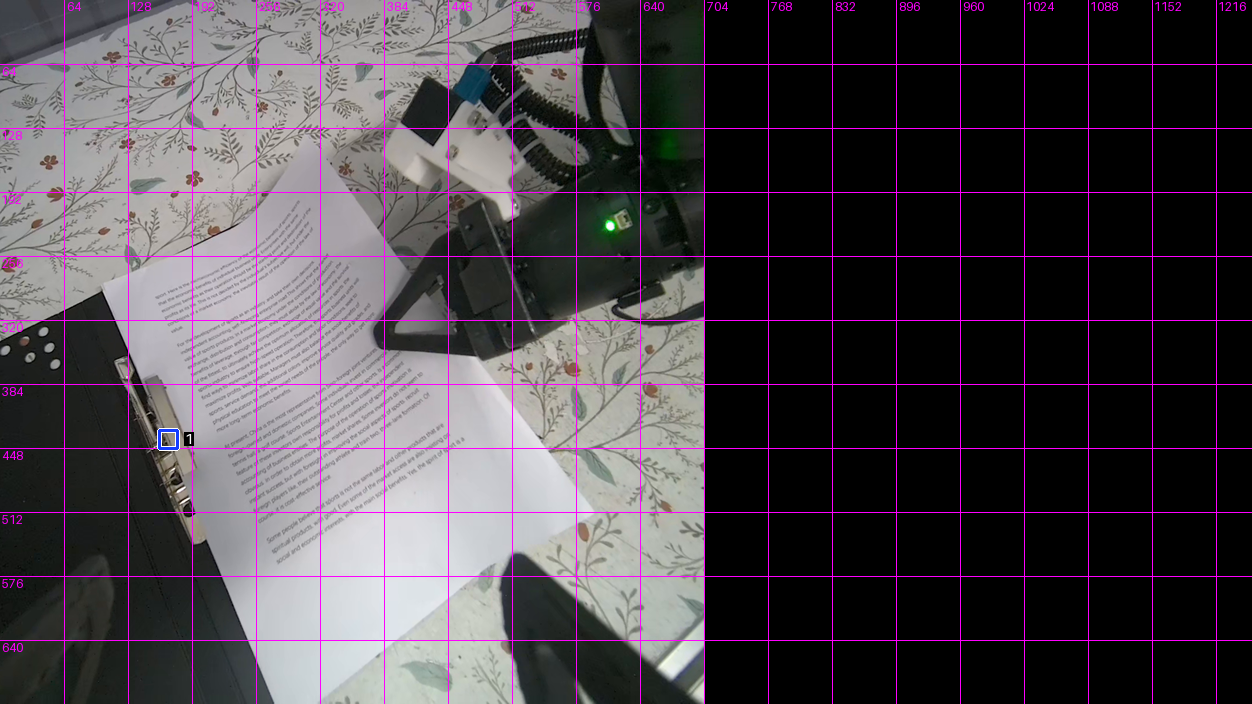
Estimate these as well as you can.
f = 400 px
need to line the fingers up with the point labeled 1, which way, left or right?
left

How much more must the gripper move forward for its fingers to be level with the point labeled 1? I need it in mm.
about 150 millimeters

